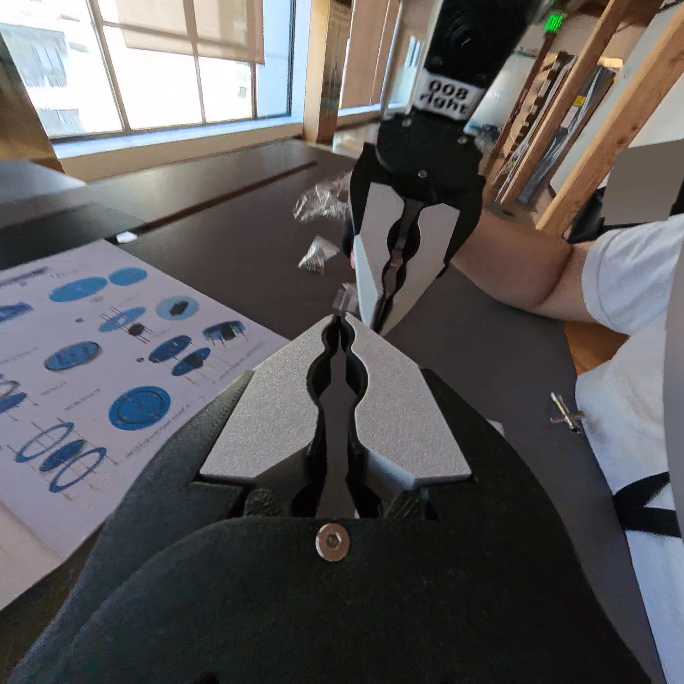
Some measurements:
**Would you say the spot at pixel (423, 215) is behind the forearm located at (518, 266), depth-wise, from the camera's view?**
no

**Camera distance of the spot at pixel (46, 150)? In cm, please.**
Approximately 214.2 centimetres.

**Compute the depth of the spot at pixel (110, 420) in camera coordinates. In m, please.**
Somewhere near 0.209 metres.

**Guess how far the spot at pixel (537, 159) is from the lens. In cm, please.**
I'd say 379.5 centimetres.

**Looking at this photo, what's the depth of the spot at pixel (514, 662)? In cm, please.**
I'd say 3.8 centimetres.

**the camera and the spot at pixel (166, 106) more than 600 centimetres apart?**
no

